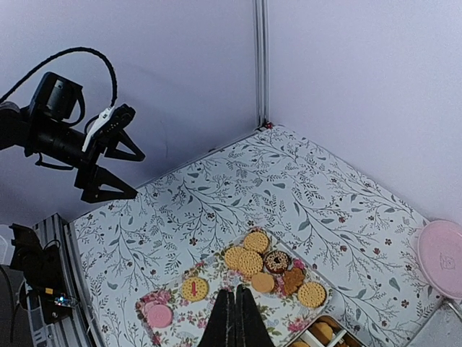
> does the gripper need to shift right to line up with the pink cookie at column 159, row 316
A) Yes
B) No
B
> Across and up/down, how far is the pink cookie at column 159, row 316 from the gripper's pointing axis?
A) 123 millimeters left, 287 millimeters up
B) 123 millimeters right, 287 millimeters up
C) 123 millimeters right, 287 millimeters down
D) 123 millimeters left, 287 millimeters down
D
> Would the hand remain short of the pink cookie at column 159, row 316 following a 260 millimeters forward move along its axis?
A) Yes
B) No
B
